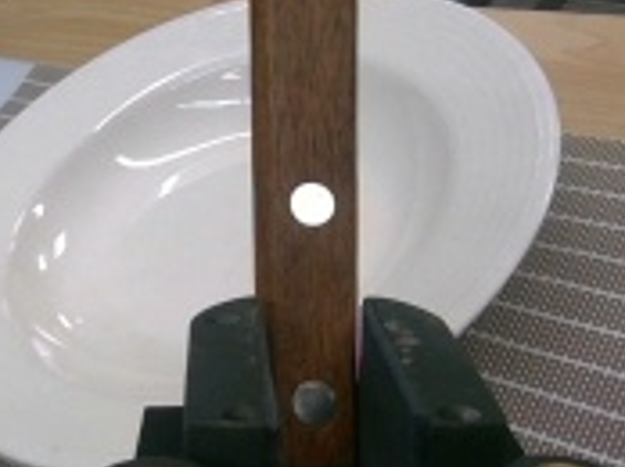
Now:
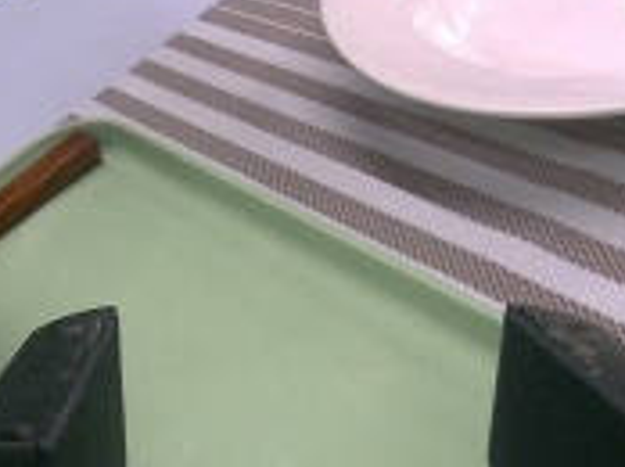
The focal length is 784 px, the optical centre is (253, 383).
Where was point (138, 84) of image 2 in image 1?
out of view
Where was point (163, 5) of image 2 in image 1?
out of view
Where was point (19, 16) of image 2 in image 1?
out of view
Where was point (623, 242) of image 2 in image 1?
out of view
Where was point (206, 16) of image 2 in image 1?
out of view
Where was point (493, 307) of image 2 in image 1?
out of view
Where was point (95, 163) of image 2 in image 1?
out of view
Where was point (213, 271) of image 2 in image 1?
out of view
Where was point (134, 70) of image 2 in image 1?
out of view
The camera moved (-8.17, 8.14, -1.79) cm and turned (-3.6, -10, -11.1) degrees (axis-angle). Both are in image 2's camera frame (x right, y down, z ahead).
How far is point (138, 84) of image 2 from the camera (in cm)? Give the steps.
Same point in image 1: out of view, so can't triangulate
Estimated depth ≈ 36.7 cm
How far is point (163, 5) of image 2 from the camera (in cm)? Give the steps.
Same point in image 1: out of view, so can't triangulate
Estimated depth ≈ 40.9 cm
